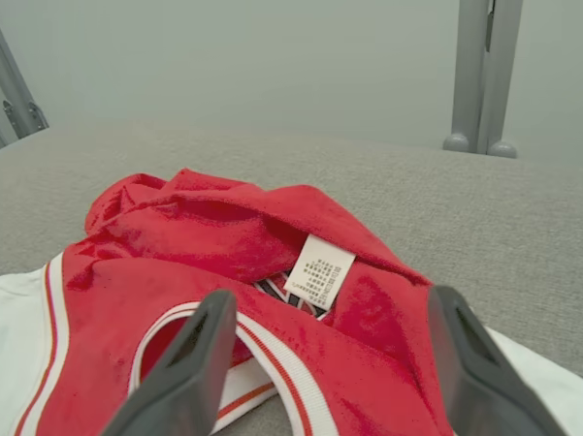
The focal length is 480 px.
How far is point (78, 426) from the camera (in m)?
0.23
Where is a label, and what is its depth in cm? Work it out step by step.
Pixel: (319, 271)
Edges: (304, 302), (332, 245)
Apparent size = √((332 − 304)² + (302 − 245)²) = 64 px
Physical size ≈ 3.2 cm
Distance = focal length × physical size / apparent size = 480 × 3.2 / 64 = 24.0 cm
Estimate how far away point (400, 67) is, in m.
0.70
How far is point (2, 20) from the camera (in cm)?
100.5
